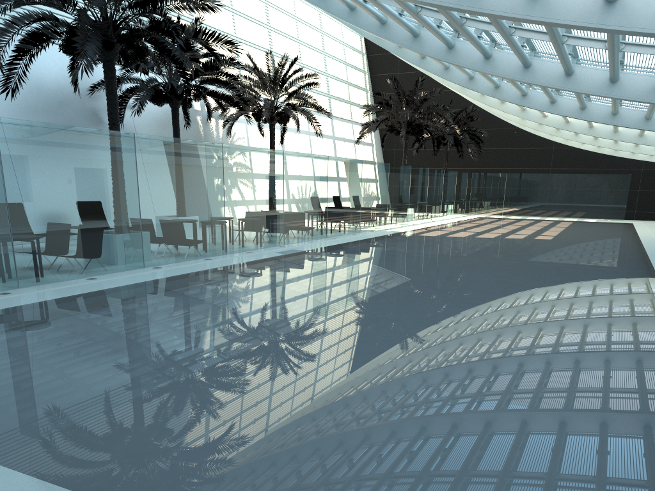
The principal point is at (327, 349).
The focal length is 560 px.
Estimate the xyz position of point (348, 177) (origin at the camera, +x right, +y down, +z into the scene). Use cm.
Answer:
(74, -610, 1980)

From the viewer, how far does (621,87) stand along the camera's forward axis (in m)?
12.2

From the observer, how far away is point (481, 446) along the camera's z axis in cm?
400

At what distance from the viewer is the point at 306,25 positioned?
31.1m

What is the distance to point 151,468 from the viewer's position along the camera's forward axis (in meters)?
3.60

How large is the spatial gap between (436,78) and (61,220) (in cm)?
2083

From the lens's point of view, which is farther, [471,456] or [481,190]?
[481,190]

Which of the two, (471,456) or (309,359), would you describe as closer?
(471,456)

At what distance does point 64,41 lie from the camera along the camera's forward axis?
1091 centimetres

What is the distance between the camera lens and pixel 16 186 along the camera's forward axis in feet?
29.3

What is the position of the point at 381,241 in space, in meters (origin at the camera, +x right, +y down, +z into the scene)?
(1.79, -3.56, 18.48)

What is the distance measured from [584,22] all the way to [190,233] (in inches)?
342

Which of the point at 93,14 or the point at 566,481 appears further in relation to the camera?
the point at 93,14

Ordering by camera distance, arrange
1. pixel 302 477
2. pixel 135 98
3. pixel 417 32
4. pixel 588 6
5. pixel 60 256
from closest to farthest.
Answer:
1. pixel 302 477
2. pixel 588 6
3. pixel 60 256
4. pixel 417 32
5. pixel 135 98

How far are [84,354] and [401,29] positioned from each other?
12214 mm

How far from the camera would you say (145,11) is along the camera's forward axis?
11479 millimetres

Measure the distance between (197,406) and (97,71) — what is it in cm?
1779

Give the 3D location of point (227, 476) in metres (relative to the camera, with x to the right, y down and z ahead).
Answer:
(-0.63, 0.81, 3.52)

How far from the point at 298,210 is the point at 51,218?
339 inches

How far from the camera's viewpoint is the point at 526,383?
5.30 meters

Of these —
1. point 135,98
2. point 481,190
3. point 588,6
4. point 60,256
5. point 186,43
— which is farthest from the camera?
point 481,190

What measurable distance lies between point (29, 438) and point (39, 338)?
2.90 meters

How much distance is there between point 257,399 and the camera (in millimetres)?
4783
